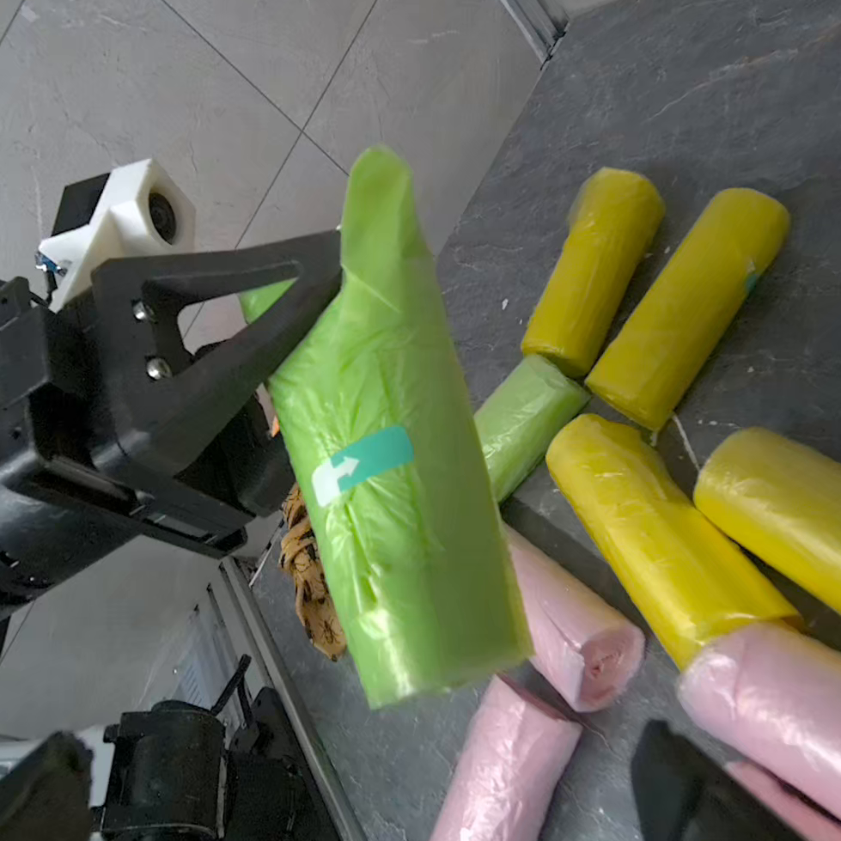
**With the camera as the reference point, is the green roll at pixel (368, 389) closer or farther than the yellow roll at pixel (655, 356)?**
Closer.

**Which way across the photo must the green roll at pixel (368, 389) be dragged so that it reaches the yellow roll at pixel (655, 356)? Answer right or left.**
Right.

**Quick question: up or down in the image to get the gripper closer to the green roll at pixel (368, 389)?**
Up.

